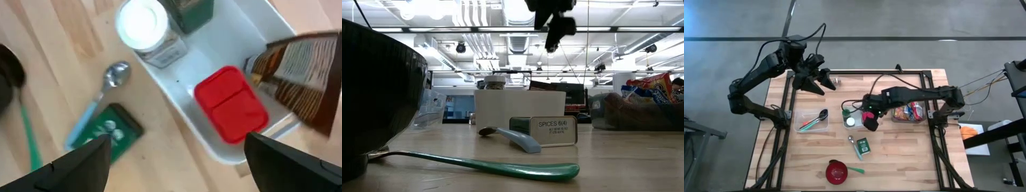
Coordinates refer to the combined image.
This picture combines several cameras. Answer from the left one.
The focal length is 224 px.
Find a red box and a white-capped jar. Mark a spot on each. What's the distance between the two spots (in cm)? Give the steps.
Red box: at (230, 112), depth ≈ 19.9 cm
White-capped jar: at (143, 24), depth ≈ 18.6 cm
Offset in the image plane ≈ 10.7 cm
Depth offset = 19.9 - 18.6 = 1.3 cm
Distance = sqrt(offset in the image plane^2 + depth offset^2) = sqrt(10.7^2 + 1.3^2) = 10.8 cm
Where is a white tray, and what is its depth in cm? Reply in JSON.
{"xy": [199, 60], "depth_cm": 28.4}
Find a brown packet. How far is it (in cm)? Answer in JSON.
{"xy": [307, 72], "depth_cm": 19.3}
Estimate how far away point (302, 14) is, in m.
0.27
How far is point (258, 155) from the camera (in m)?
0.10
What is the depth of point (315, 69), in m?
0.18
